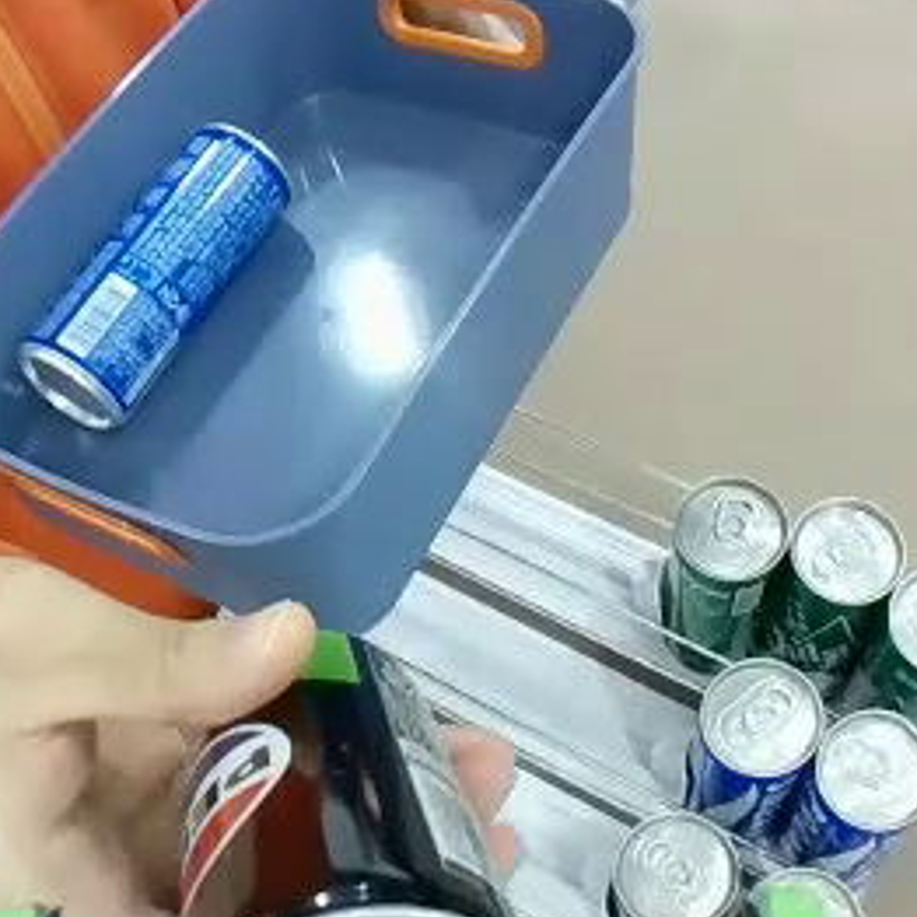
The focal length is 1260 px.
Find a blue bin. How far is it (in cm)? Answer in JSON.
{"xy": [299, 456], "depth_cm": 49.3}
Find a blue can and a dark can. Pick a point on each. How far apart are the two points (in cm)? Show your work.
Blue can: at (197, 222), depth ≈ 49.5 cm
Dark can: at (817, 614), depth ≈ 53.9 cm
Gap in the image plane ≈ 31.2 cm
Depth gap = 53.9 - 49.5 = 4.4 cm
Total distance = √(gap in the image plane² + depth gap²) = √(31.2² + 4.4²) = 31.5 cm
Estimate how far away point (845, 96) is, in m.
0.835
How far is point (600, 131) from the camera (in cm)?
44.2
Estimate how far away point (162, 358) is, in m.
0.504
